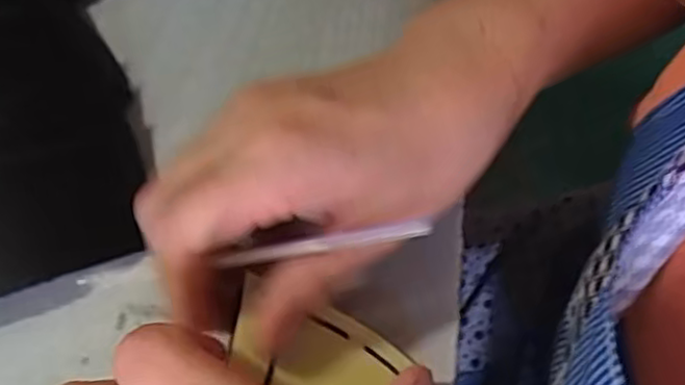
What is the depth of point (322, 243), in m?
0.235
